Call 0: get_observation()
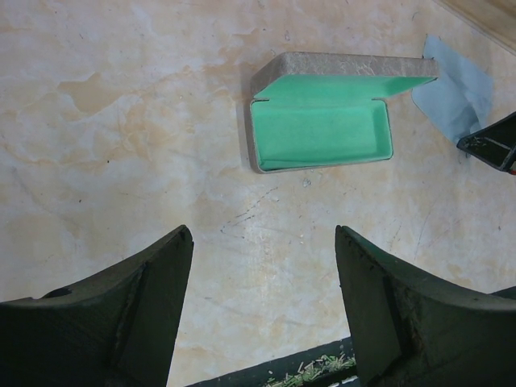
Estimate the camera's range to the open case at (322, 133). 320 mm.
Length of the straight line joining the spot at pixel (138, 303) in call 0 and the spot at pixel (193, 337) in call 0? 201 mm.
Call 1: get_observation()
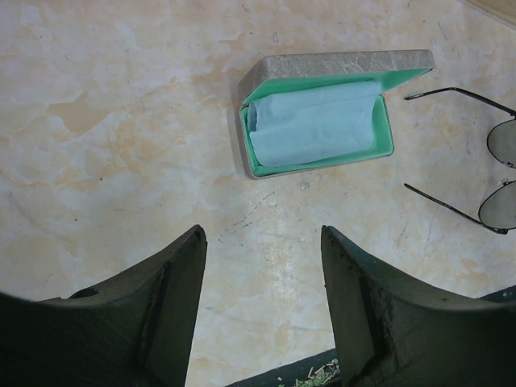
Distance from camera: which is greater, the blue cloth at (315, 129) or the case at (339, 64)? The blue cloth.
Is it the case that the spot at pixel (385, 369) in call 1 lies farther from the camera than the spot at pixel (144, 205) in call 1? No.
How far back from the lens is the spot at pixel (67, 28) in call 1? 242 mm.
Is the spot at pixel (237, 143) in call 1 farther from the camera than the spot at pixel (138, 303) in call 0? Yes.
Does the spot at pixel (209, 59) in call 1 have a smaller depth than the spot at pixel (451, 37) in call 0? Yes.
